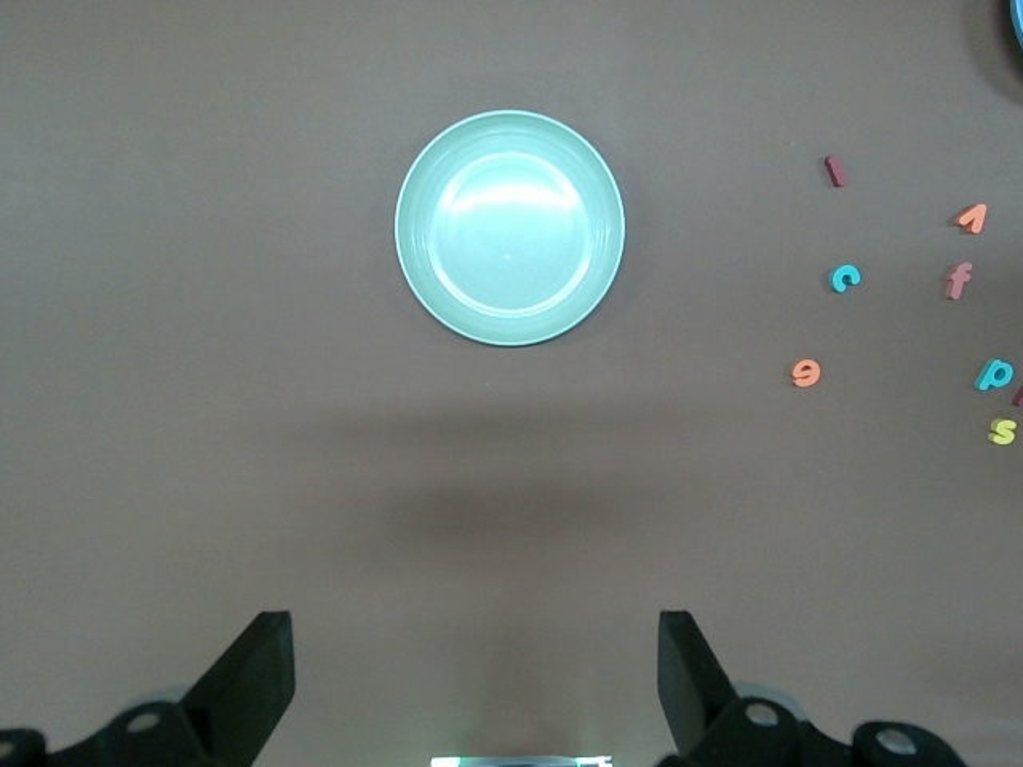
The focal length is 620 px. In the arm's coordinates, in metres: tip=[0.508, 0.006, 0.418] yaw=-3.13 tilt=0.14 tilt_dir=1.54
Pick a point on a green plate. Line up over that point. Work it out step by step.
Green plate: pixel (512, 229)
Going straight down, the gripper lands at: (507, 356)
Error right in the picture ~ 0.007 m
Error up in the picture ~ 0.114 m
Picture right, in the arm's axes = (cos(yaw), sin(yaw)) = (cos(-3.13), sin(-3.13)) = (-1.000, -0.012)
Picture up, in the arm's axes = (-sin(yaw), cos(yaw)) = (0.012, -1.000)
Move = error right * picture right + error up * picture up = 0.007 * (-1.000, -0.012) + 0.114 * (0.012, -1.000) = (-0.006, -0.114) m
Target = tip + move = (0.508, 0.006) + (-0.006, -0.114) = (0.502, -0.108) m
Distance to move = sqrt((-0.006)**2 + (-0.114)**2) = 0.114 m
Lined up before moving (within 0.02 m)? 0.114 >= 0.02, so no
